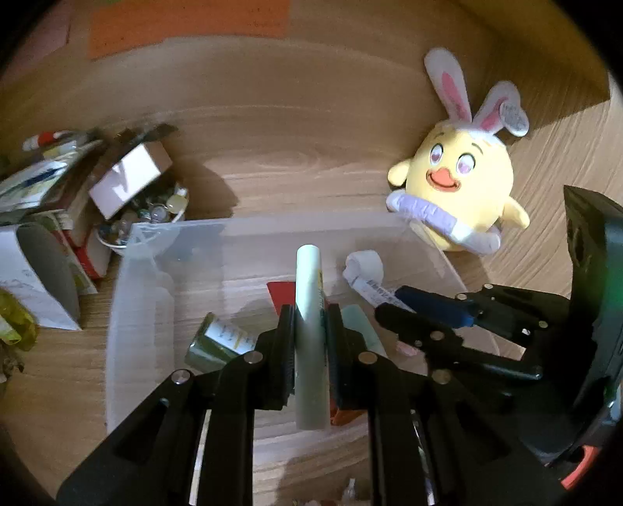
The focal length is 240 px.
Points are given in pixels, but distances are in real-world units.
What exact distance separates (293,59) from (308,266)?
21.3cm

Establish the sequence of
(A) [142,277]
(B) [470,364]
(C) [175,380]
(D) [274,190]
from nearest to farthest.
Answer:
1. (C) [175,380]
2. (B) [470,364]
3. (A) [142,277]
4. (D) [274,190]

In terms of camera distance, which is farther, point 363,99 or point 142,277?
point 363,99

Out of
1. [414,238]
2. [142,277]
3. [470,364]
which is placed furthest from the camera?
[414,238]

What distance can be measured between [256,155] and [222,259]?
13.8 cm

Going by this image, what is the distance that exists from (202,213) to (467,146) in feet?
1.121

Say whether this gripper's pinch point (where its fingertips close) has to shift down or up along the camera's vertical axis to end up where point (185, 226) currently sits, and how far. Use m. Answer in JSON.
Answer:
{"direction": "up", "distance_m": 0.054}

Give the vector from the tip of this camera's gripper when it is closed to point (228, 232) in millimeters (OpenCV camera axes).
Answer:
(-64, -50, 46)

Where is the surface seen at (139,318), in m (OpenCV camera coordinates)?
(-0.117, 0.046, 0.128)

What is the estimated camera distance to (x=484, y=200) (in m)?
0.224

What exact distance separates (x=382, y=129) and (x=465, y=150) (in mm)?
117

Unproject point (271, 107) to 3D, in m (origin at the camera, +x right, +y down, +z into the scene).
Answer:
(-0.044, -0.158, 0.225)

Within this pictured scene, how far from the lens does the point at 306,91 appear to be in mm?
221

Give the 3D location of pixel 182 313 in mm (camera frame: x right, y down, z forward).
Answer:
(-117, 55, 190)

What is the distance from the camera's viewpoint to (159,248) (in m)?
0.167

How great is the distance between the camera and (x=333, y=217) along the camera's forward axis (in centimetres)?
19.9

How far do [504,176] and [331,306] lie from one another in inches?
10.79

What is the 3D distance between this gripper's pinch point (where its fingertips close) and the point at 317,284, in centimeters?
1.7

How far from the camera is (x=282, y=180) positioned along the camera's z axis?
0.302m

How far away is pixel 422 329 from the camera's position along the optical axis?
4.71 inches

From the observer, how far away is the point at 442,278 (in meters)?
0.193

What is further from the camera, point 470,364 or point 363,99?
point 363,99

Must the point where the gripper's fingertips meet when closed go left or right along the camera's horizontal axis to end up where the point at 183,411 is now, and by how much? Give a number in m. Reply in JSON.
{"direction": "left", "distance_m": 0.037}

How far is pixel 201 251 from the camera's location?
18.5cm

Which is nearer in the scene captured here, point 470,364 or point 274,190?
point 470,364

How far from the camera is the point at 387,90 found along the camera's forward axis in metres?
0.242

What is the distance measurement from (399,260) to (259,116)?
8.72 inches
